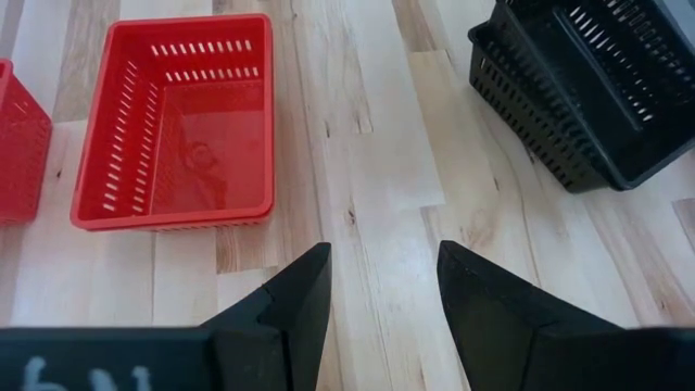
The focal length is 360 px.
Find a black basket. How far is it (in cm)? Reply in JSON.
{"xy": [588, 85], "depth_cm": 30.8}
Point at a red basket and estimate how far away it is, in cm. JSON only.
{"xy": [25, 121], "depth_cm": 25.7}
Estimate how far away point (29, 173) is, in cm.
25.9
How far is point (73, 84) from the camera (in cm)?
30.6
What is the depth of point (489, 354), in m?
0.076
